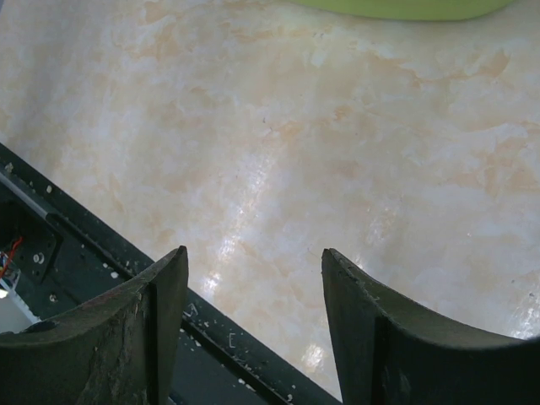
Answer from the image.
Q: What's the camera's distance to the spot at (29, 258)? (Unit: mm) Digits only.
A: 453
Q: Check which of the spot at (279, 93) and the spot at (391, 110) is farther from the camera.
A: spot at (279, 93)
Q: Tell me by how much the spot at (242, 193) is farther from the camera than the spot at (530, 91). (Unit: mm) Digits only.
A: 91
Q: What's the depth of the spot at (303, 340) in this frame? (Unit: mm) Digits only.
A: 304
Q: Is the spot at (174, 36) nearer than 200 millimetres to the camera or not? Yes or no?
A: No
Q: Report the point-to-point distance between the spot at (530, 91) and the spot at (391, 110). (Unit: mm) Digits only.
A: 91
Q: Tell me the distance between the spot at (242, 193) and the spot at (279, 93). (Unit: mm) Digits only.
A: 98
